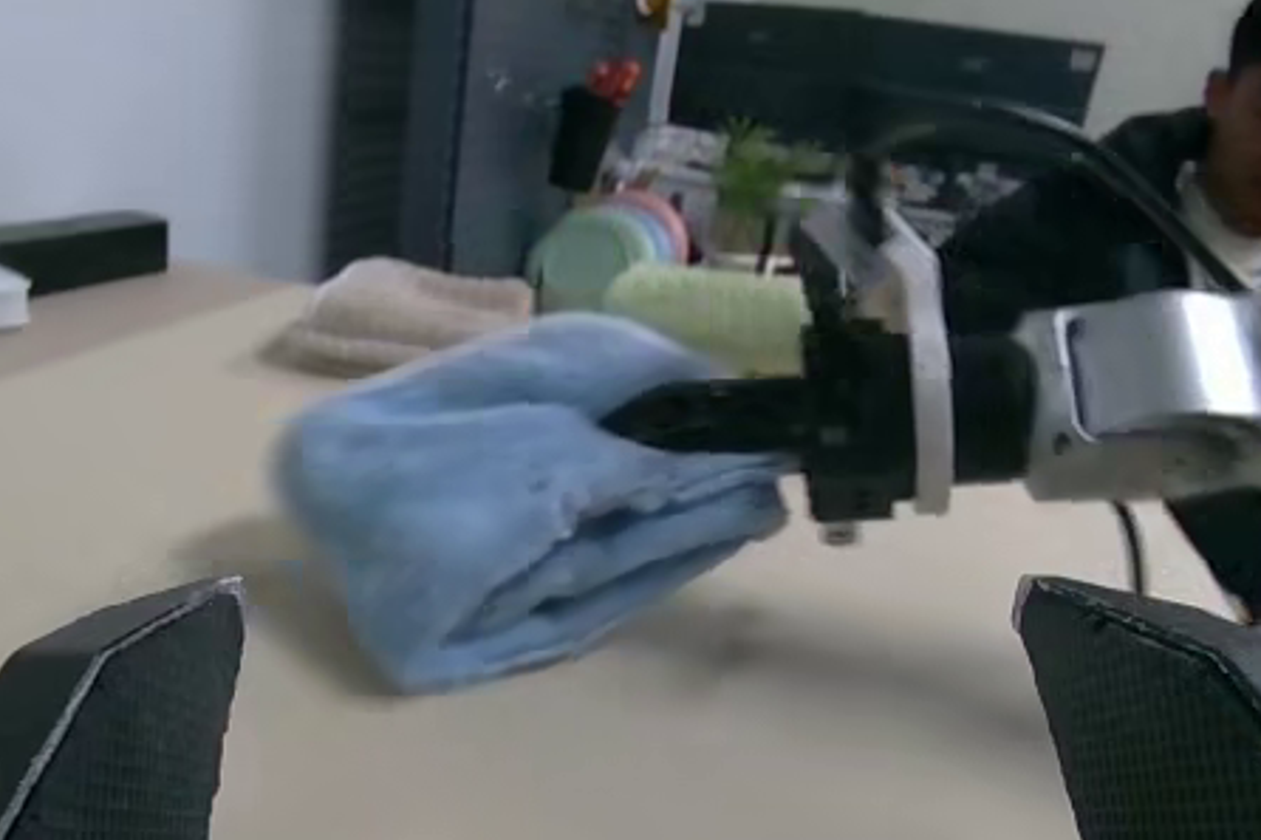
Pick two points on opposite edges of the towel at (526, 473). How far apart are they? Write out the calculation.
Physical span: about 10.2 cm
Endpoints: (457, 348), (613, 630)
Apparent span = sqrt((613 - 457)^2 + (630 - 348)^2) = 322 px
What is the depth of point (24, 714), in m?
0.07
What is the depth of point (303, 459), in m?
0.33
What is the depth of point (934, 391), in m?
0.32
